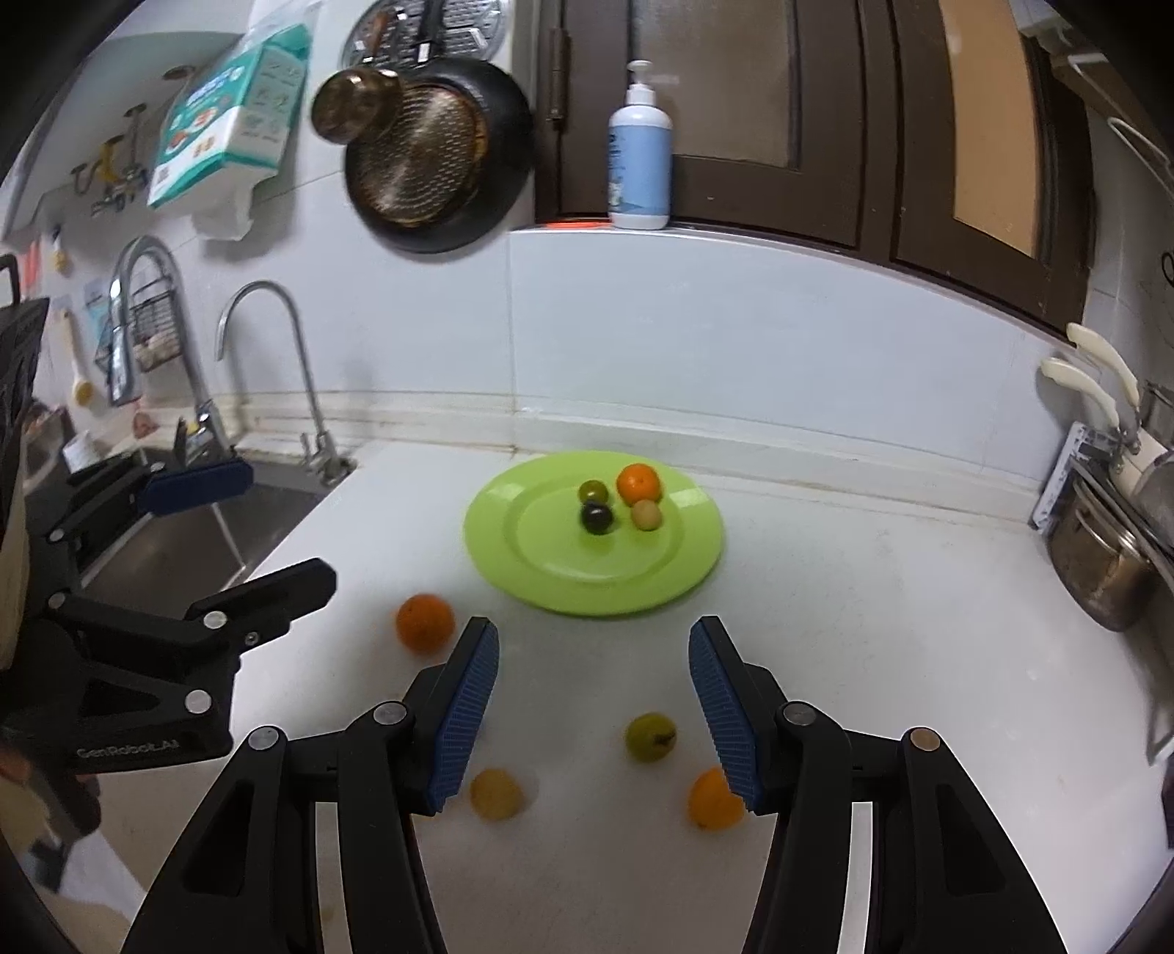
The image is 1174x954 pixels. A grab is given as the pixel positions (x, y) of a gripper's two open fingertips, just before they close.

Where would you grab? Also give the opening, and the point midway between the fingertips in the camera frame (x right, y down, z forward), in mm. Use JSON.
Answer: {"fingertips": [[606, 735], [690, 754]], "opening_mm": 49, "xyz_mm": [31, 135, 227]}

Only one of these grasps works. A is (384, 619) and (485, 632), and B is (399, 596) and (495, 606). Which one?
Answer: A

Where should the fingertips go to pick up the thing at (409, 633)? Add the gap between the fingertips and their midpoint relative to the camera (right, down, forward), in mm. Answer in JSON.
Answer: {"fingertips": [[382, 625], [480, 646]], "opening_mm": 76, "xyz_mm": [-112, 89, 284]}

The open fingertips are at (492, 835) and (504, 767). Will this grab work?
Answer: Yes

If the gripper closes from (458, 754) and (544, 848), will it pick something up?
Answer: No

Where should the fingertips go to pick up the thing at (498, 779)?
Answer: [[492, 862], [503, 743]]

